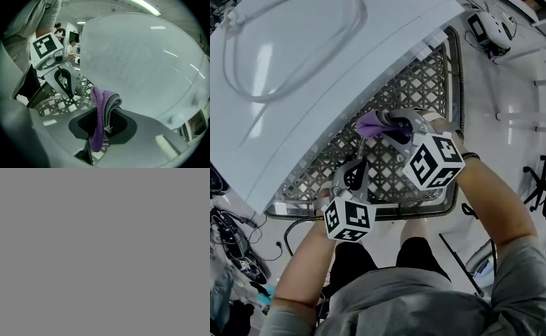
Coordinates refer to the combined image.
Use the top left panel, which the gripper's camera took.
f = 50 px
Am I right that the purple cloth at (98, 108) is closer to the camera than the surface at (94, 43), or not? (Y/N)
Y

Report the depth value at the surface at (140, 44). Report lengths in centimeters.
6.4 cm

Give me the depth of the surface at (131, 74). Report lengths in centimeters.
9.6 cm

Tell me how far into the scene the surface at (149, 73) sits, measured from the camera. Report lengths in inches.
2.8 in

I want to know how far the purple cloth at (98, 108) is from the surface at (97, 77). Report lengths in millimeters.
113 mm

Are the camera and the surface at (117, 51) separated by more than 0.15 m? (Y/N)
N

